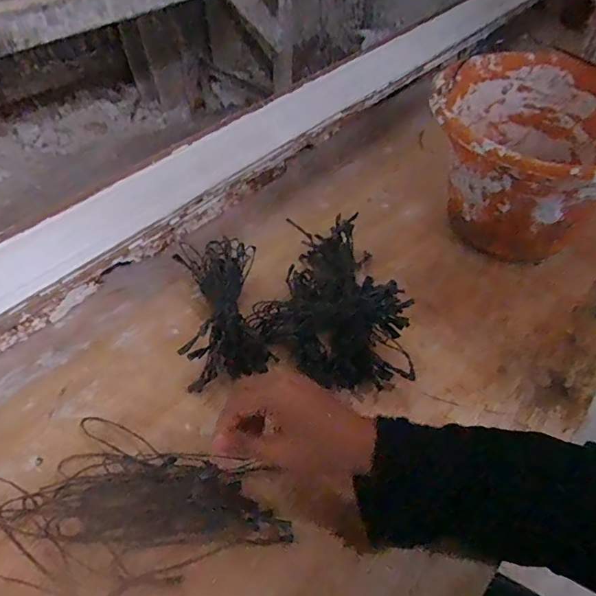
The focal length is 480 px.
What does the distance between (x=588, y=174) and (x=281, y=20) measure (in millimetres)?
1639

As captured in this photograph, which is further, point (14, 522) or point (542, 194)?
point (542, 194)

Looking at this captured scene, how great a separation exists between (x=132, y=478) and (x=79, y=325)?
0.19 metres

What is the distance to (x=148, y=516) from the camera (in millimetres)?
383

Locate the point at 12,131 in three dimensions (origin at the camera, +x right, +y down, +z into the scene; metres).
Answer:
(-1.267, -0.739, 2.181)

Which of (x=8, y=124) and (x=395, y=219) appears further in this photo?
(x=8, y=124)

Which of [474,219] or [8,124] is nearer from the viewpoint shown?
[474,219]

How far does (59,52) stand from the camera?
2.15 m

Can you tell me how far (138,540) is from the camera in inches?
14.74

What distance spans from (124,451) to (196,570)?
0.390 ft

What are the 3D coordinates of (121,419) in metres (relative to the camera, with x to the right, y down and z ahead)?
(-0.161, 0.111, 0.444)

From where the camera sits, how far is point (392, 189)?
2.149 ft

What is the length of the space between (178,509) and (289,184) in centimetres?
44.6

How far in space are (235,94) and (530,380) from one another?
2.21 metres

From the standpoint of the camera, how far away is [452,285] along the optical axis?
0.55 meters

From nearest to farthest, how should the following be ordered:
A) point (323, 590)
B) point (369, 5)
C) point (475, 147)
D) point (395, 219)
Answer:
point (323, 590) → point (475, 147) → point (395, 219) → point (369, 5)

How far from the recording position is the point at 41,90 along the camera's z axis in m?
2.21

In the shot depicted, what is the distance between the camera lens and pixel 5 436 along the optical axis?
0.43 m

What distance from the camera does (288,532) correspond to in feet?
1.23

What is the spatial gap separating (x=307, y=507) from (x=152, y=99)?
7.857 ft

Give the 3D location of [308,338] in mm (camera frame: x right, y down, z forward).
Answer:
(11, 41, 482)

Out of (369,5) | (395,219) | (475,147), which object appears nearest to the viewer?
(475,147)

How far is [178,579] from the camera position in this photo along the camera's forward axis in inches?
14.12
